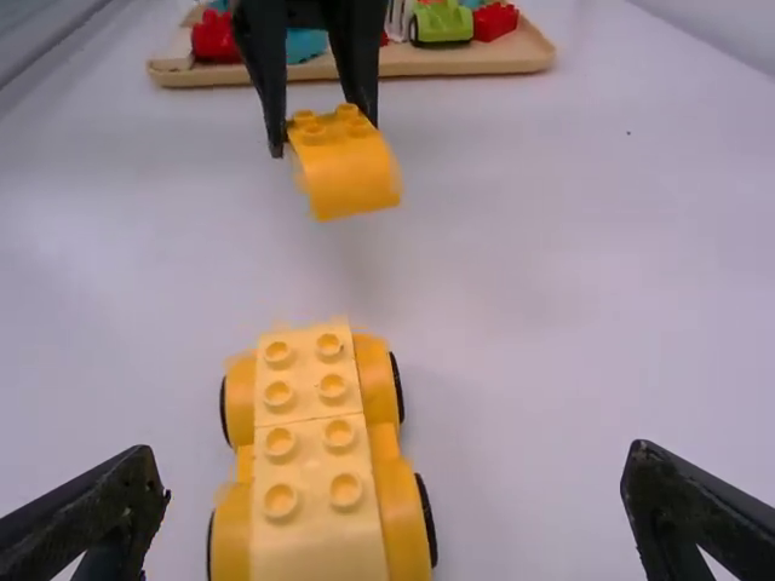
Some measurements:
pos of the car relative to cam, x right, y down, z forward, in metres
(-0.019, 0.044, 0.128)
